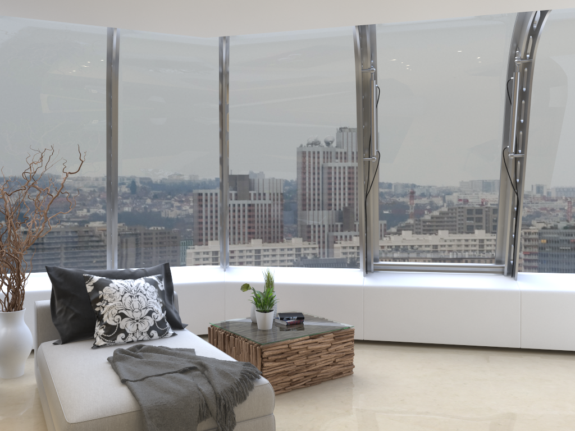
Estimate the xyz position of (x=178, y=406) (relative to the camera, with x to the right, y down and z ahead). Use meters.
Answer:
(-0.57, 1.00, 2.60)

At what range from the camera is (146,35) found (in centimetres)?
483

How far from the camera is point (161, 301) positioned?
400 cm

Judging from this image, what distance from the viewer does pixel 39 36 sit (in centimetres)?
462

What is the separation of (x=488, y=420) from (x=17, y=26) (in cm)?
503

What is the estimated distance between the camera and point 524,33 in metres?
4.42

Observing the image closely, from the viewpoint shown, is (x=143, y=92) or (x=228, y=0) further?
(x=143, y=92)

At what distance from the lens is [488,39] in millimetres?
4678

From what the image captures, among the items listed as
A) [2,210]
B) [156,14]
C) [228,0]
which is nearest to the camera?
[228,0]

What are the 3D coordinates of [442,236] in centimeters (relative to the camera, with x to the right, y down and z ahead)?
(170, 23, 547)

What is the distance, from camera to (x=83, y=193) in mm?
5320

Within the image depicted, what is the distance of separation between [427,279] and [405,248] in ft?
1.52

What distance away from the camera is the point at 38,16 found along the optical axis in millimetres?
3754

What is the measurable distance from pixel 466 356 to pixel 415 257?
121 cm

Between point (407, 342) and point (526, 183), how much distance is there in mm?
2040

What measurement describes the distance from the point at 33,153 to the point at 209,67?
6.57 ft

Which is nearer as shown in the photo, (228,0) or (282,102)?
(228,0)

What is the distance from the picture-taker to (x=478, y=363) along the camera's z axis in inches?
182

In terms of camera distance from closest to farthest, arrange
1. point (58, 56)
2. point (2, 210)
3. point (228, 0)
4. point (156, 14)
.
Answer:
1. point (228, 0)
2. point (156, 14)
3. point (58, 56)
4. point (2, 210)

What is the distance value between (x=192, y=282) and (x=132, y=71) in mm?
2300

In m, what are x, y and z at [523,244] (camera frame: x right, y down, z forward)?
(2.52, 0.31, 5.31)

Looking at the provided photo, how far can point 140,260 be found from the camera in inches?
227

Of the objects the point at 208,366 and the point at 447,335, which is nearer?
the point at 208,366
